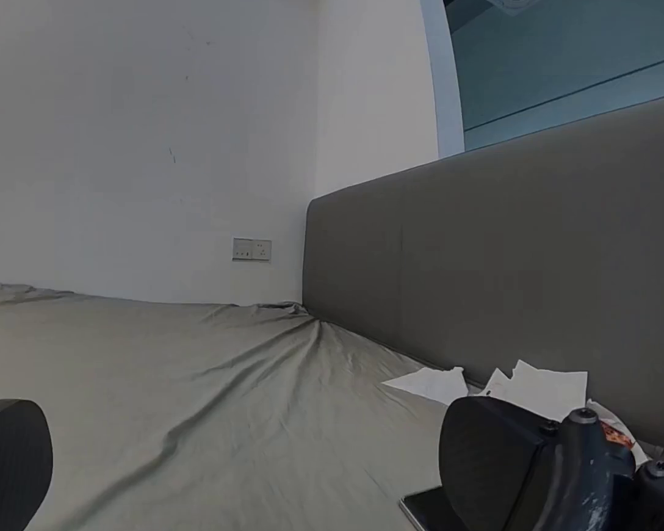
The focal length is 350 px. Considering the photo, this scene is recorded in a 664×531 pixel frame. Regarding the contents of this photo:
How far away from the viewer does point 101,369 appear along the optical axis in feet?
1.784

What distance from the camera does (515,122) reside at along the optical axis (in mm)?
4616

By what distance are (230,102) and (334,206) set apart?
0.721 meters

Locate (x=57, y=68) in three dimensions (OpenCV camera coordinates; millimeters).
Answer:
(-1217, -907, 1052)

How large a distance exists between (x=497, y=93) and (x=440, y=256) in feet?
17.741

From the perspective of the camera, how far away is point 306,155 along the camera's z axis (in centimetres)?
162.3

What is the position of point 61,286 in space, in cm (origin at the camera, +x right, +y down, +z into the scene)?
(-112.1, 11.7, 115.1)

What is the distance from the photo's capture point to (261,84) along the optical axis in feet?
4.946

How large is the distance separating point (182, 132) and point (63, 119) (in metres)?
0.567

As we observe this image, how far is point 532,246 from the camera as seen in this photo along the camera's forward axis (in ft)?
1.887

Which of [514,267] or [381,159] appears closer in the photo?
[514,267]

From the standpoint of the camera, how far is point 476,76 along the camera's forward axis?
508.3 centimetres

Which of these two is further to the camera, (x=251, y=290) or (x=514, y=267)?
(x=251, y=290)

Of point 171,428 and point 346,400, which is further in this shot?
point 346,400

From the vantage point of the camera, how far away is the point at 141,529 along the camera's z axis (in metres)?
0.222

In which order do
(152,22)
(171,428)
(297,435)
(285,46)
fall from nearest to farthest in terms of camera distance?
1. (171,428)
2. (297,435)
3. (152,22)
4. (285,46)

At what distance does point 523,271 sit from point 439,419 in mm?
295

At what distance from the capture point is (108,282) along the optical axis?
124.7cm

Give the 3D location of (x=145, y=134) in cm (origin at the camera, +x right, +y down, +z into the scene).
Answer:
(-79.9, -57.3, 128.1)

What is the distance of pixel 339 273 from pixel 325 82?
0.962 meters

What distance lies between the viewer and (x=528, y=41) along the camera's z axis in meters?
4.042

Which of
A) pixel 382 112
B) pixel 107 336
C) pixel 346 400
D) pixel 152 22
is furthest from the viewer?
pixel 152 22

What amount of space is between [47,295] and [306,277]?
3.579ft
